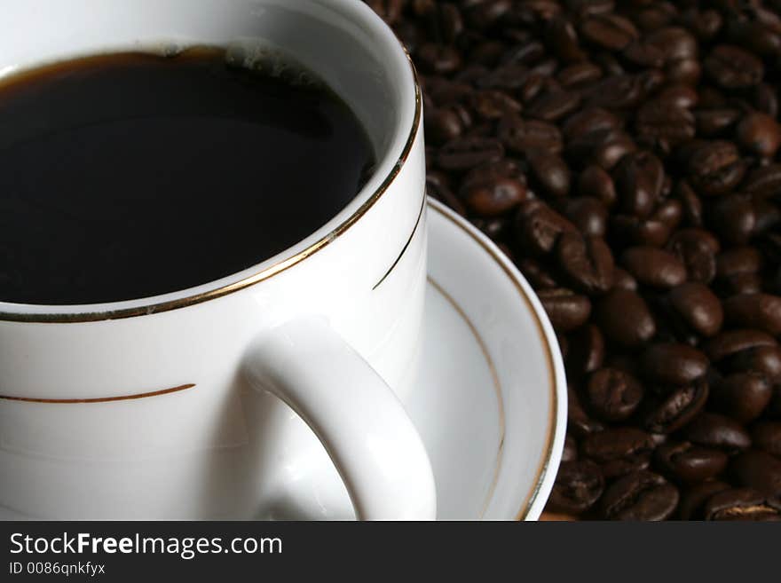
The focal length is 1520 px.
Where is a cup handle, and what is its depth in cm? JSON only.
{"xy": [349, 418], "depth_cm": 20.3}
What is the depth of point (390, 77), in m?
0.239
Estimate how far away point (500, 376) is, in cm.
26.6
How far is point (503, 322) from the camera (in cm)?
27.2
